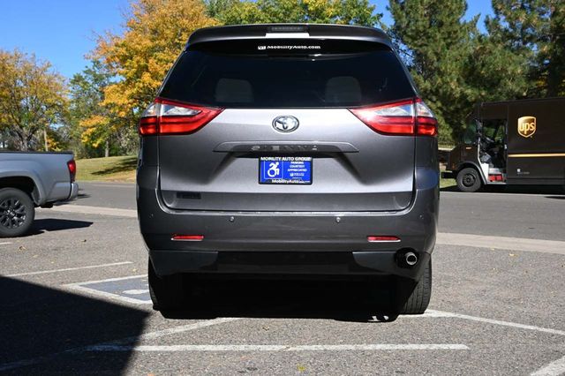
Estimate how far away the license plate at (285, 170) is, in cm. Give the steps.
Endpoints: (258, 170), (312, 170)
Real size ≈ 30.8 cm
Size in the image = 312 − 258 = 54 px
Focal length ≈ 640 px
Distance from the camera = focal length × real size / size in the image = 640 × 30.8 / 54 = 365.0 cm
